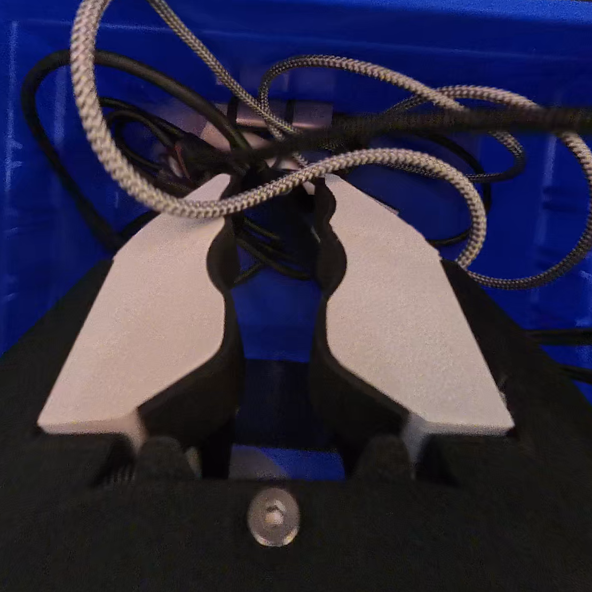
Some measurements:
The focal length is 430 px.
Along the viewing direction, how far away is pixel column 426, row 178?
=> 21.4 cm from the camera.
Is pixel column 334, row 534 more distant from the camera than 10 cm?
=> no
Depth reading at pixel column 28, row 276?
=> 15.7 cm from the camera.
is pixel column 486, row 116 closer than 10 cm to the camera
=> yes
Estimate the distance from the camera to pixel column 363, row 8.
=> That's 10.9 cm.
